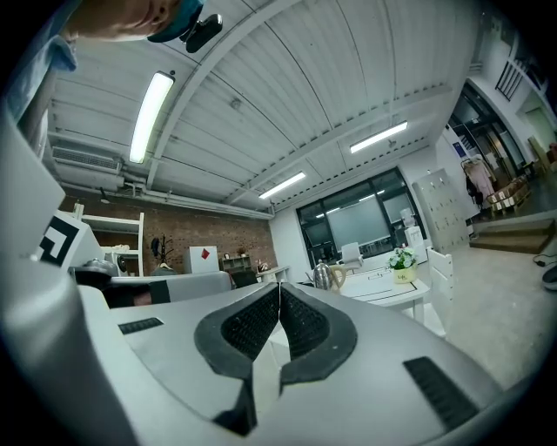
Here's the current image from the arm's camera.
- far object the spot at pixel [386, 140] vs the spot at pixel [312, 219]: The spot at pixel [312, 219].
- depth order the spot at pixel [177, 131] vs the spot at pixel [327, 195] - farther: The spot at pixel [327, 195].
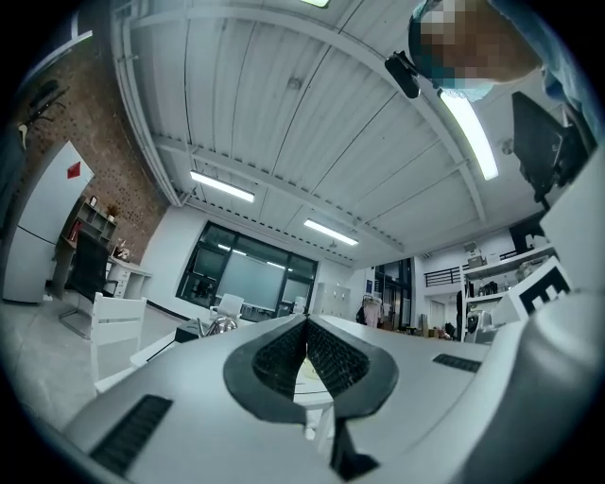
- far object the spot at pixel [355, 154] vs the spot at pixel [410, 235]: The spot at pixel [410, 235].
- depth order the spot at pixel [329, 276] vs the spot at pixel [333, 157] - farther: The spot at pixel [329, 276].
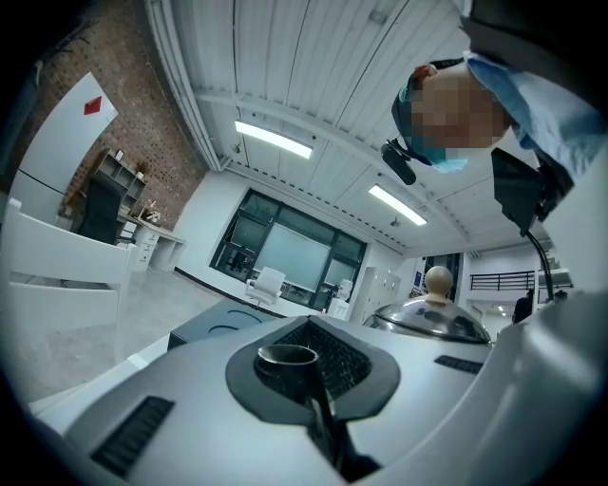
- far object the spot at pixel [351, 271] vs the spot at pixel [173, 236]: The spot at pixel [351, 271].
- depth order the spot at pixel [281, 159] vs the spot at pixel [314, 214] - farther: The spot at pixel [314, 214].
